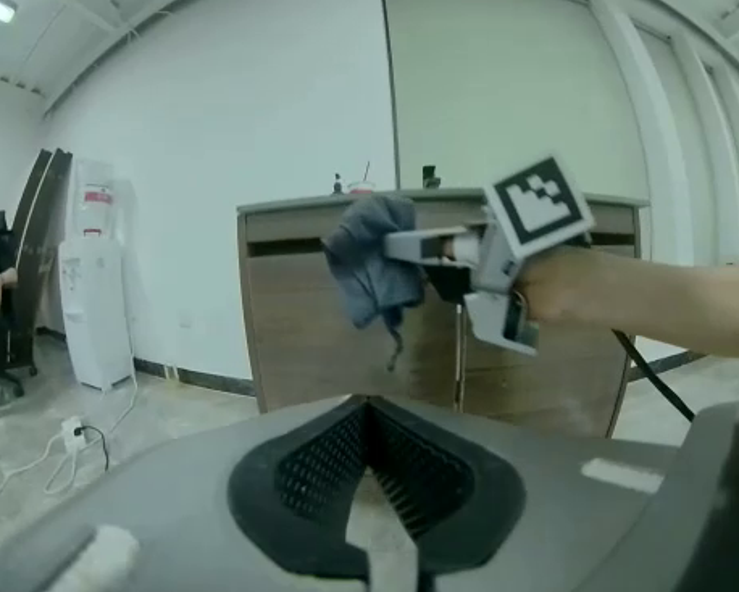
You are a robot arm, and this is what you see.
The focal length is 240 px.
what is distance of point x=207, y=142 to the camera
88.6 cm
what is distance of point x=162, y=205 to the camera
95.0 cm
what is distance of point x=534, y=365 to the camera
37.8 cm
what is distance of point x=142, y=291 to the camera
103.2 cm
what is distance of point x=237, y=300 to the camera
98.8 cm
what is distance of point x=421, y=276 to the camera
25.3 cm
